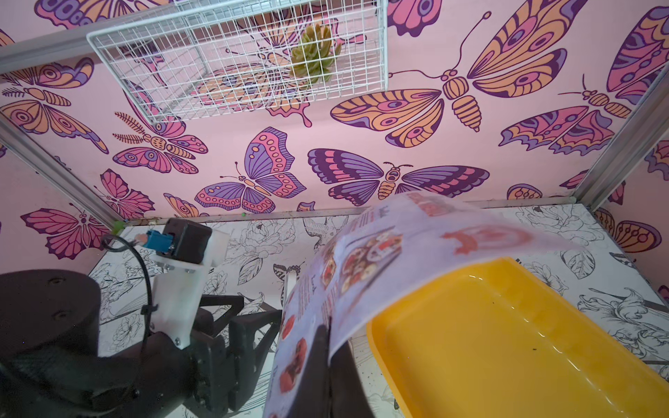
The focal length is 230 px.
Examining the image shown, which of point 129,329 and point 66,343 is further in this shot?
point 129,329

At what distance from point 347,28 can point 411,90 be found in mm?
137

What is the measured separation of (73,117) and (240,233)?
40.3 cm

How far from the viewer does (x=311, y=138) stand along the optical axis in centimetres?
47.2

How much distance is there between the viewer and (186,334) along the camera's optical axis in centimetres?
18.8

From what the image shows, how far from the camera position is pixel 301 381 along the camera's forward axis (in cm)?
6.8

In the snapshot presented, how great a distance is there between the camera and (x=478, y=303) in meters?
0.383

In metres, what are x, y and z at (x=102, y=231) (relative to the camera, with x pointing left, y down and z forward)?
(0.661, 0.072, 0.688)

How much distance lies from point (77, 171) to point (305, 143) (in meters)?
0.605

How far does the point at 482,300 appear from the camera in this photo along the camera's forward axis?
384 mm

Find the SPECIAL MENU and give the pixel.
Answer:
(379,261)

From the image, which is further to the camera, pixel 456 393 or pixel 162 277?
pixel 456 393

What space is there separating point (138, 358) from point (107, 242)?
0.723 m

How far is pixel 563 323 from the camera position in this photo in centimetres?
31.1

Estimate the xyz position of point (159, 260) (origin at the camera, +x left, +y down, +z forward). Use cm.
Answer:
(13.7, 4.2, 19.1)

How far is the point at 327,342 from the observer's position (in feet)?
0.266

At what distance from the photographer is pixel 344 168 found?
517 millimetres

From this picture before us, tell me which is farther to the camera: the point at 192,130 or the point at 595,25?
the point at 192,130
